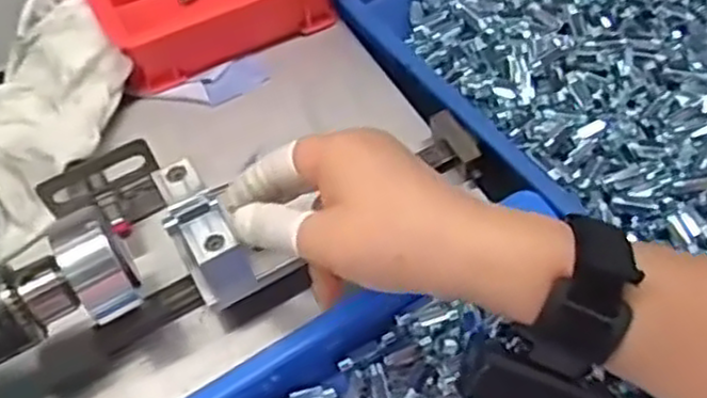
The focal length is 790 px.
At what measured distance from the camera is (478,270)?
1.062 feet

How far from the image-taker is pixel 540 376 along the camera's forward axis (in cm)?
34.8

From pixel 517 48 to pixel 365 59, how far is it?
0.104m

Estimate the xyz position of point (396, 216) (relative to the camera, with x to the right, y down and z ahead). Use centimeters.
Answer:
(1.8, 0.7, 32.6)

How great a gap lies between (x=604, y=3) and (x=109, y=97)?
34.1 centimetres

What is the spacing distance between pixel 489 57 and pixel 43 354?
0.326m

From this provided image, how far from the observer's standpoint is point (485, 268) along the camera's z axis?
12.72 inches

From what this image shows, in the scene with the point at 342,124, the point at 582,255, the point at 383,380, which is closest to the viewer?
the point at 582,255

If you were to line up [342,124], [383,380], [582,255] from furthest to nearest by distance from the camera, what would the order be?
1. [342,124]
2. [383,380]
3. [582,255]

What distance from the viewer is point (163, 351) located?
50.0 centimetres

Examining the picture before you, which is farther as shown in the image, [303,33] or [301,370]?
[303,33]

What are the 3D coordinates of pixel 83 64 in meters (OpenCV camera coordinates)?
(-0.163, -0.083, 0.506)

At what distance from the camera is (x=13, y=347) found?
376 millimetres

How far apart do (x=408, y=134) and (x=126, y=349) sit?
0.671 ft

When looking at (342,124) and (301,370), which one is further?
(342,124)

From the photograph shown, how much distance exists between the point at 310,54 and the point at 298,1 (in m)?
0.036

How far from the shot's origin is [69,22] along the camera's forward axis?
51.7 centimetres

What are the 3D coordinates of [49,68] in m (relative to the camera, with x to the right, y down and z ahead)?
(-0.185, -0.081, 0.513)

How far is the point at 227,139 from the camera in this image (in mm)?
509

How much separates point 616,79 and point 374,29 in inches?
6.51

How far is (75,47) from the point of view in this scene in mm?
510

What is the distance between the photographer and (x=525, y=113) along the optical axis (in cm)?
50.8

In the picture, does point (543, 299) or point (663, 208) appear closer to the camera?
point (543, 299)
